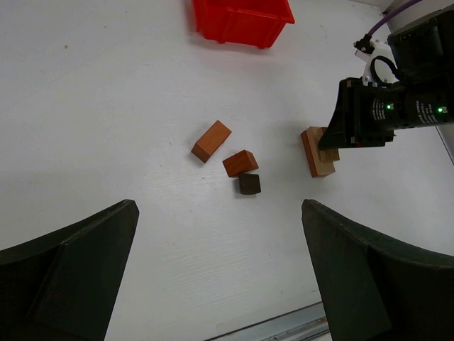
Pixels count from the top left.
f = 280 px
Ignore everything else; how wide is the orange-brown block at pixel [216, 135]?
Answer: 2.9 cm
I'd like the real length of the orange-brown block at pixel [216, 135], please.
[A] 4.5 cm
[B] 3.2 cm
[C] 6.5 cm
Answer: C
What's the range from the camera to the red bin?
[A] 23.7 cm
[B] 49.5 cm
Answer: B
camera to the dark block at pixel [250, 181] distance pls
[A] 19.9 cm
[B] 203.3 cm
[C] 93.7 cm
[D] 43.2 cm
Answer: D
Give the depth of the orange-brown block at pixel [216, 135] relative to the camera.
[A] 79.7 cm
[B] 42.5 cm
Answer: B
